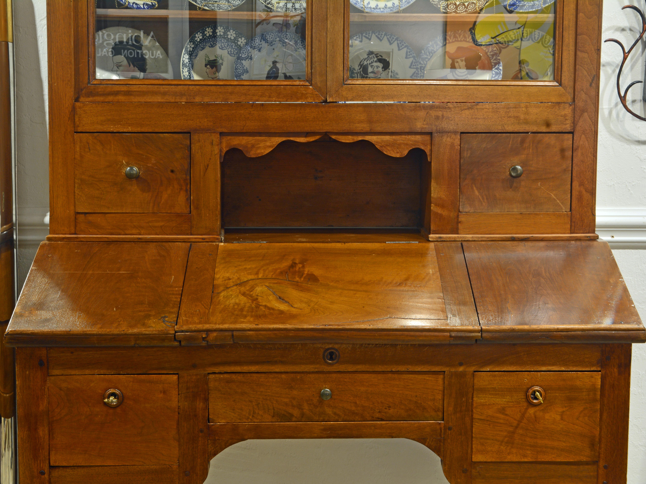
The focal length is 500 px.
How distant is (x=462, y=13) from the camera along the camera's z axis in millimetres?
1267

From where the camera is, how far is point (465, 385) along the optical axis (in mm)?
1101

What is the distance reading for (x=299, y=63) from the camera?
4.06 feet

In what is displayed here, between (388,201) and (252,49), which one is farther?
(388,201)

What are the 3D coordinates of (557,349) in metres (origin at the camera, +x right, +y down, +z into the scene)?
(0.52, 0.24, 1.10)

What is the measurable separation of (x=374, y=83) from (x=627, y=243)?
3.59 feet

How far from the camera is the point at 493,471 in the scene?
111 cm

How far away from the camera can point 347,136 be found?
48.4 inches

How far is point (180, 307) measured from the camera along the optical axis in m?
1.09

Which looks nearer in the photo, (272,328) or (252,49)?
(272,328)

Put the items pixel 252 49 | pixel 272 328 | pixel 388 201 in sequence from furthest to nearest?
pixel 388 201 → pixel 252 49 → pixel 272 328

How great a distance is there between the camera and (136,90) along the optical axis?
3.94 feet

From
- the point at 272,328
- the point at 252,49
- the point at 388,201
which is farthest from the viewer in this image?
the point at 388,201

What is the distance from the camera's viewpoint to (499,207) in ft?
4.14

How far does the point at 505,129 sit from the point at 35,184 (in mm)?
1436

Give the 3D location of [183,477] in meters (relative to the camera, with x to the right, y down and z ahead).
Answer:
(-0.31, 0.52, 1.09)

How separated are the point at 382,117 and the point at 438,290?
17.4 inches

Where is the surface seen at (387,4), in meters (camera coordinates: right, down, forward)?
(0.17, -0.61, 1.27)

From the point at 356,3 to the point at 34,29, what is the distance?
1030 millimetres

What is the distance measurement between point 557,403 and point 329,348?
52 cm

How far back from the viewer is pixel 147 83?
121 cm

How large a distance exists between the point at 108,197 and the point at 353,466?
3.95 ft

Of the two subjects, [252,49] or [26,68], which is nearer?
[252,49]
